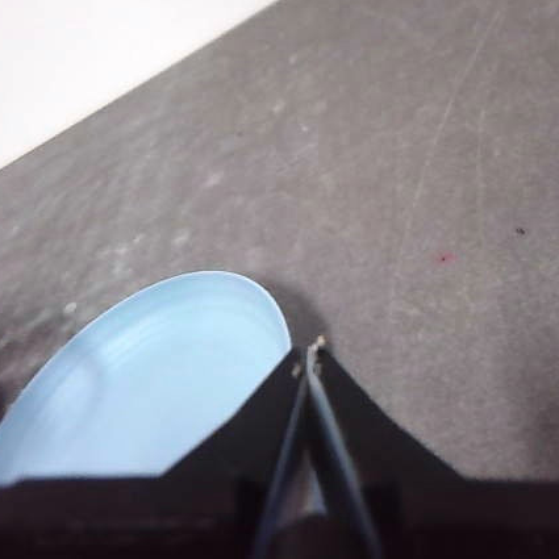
- how far to strafe and how far to raise or lower to aim at the blue plate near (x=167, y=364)
Give it in cm. Use signs: + is right and up.
= (-8.0, -11.3)
- What forward distance along the tool axis separates the fingertips from the blue plate, in cm?
= 17.7
